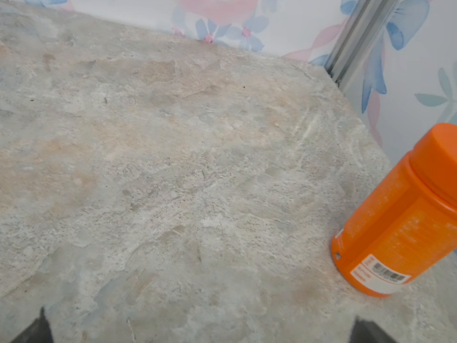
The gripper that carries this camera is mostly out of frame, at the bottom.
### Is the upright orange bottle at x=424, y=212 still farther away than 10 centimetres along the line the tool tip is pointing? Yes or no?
No.

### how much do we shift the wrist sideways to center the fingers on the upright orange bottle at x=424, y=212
Right by 12.4 centimetres.

